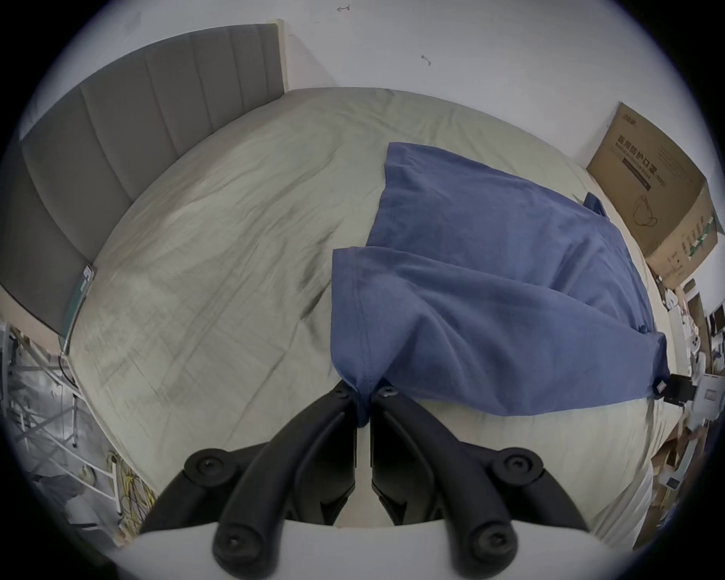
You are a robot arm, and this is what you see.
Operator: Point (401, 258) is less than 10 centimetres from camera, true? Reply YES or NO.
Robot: NO.
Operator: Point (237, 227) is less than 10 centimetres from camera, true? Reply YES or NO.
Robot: NO.
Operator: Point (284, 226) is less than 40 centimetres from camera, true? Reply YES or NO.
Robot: YES.
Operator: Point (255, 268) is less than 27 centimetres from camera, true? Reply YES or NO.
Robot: YES.
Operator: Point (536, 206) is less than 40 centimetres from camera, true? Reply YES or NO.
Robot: YES.
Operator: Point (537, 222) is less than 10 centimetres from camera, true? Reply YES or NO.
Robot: NO.
